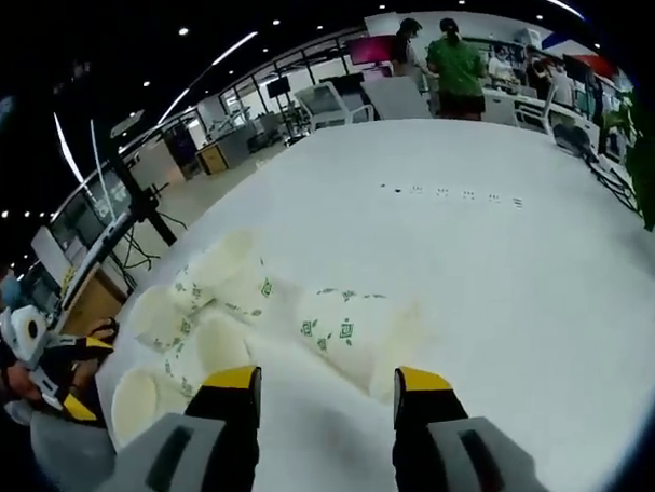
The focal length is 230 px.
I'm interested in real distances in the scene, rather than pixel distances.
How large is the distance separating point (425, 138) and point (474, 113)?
1.913 metres

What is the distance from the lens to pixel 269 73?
3936 mm

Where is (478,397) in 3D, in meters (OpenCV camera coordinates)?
(0.115, 0.113, 0.113)

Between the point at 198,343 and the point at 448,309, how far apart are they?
0.222 meters

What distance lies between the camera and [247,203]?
510 mm

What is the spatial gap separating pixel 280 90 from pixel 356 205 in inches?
151.56

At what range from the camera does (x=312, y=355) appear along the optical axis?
188 mm

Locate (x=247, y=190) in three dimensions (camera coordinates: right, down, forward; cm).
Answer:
(-22.0, -15.5, 58.4)

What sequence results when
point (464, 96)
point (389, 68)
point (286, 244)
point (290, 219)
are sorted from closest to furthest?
point (286, 244), point (290, 219), point (464, 96), point (389, 68)

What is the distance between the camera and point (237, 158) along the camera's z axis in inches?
158.64

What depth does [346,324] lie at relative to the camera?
135 mm

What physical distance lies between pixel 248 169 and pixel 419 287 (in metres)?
3.774

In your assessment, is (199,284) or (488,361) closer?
(488,361)

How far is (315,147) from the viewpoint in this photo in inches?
28.29

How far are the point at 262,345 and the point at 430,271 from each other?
0.191m

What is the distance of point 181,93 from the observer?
10.892 feet

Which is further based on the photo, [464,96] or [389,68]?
[389,68]

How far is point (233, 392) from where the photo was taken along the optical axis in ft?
0.244

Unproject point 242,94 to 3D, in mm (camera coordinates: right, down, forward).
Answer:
(-2057, -3723, 4296)

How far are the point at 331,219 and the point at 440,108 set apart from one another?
2184mm

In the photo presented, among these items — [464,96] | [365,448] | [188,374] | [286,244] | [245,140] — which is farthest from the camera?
[245,140]

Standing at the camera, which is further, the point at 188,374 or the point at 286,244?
the point at 286,244

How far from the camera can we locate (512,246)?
20.2 centimetres
